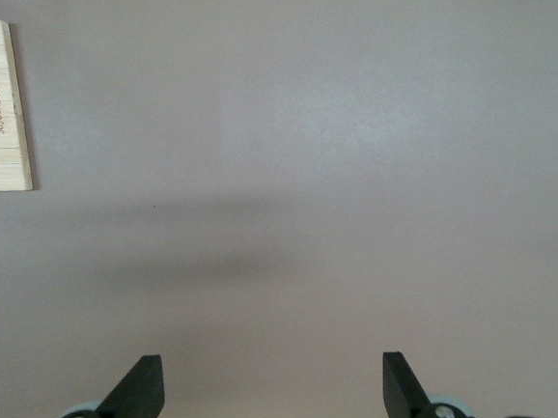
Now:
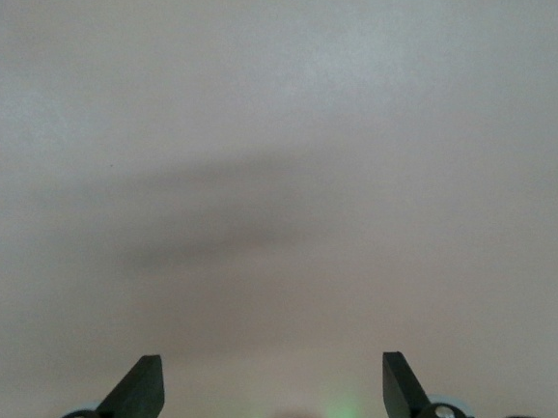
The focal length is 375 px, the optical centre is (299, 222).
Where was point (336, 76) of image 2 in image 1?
[376, 147]
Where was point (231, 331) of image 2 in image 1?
[244, 381]
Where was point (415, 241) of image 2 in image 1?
[435, 308]
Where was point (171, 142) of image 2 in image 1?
[214, 190]
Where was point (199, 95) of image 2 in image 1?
[248, 150]
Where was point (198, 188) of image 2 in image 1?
[233, 236]
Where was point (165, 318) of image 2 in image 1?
[180, 361]
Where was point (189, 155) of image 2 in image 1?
[230, 204]
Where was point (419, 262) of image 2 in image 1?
[437, 328]
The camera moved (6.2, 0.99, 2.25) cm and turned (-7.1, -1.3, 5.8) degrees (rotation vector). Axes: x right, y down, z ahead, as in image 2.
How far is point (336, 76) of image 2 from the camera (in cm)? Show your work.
In image 1: (376, 147)
Lens distortion: small
With the camera's turn undone = (376, 147) rotated by (7.1, 1.3, -5.8) degrees = (377, 88)
Parallax in x = 377 - 336 = 41 px
Pixels from centre = 377 - 299 = 78 px
Depth = (focal length * move right - pixels from centre * move ahead) / parallax = (375 * 6.2 - 78 * 2.25) / 41 = (2325 - 175.5) / 41 = 2149.5 / 41 = 52.4 cm
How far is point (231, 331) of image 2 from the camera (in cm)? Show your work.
In image 1: (244, 381)
Lens distortion: small
With the camera's turn undone = (244, 381) rotated by (7.1, 1.3, -5.8) degrees = (268, 332)
Parallax in x = 268 - 231 = 37 px
Pixels from centre = 268 - 299 = -31 px
Depth = (focal length * move right - pixels from centre * move ahead) / parallax = (375 * 6.2 - (-31) * 2.25) / 37 = (2325 - (-69.75)) / 37 = 2394.75 / 37 = 64.7 cm
